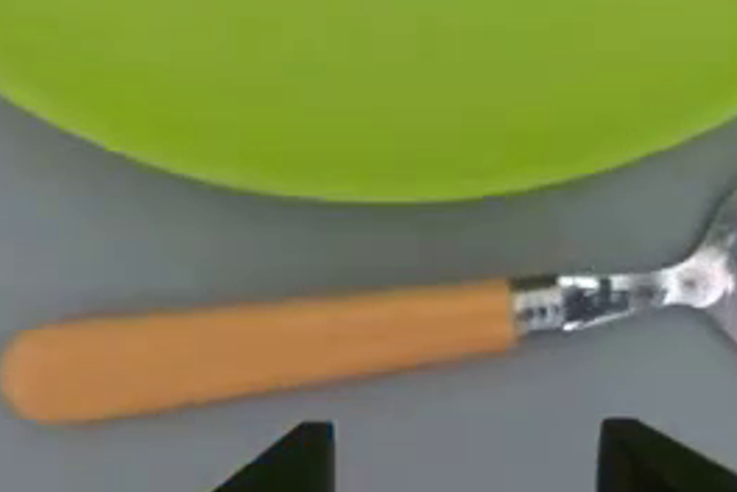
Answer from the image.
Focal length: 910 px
Would the orange handle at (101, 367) be right of centre in a horizontally flipped copy of this image?
yes
Measuring x from the photo's centre, increasing to the right, is the orange handle's horizontal error negative or positive?
negative
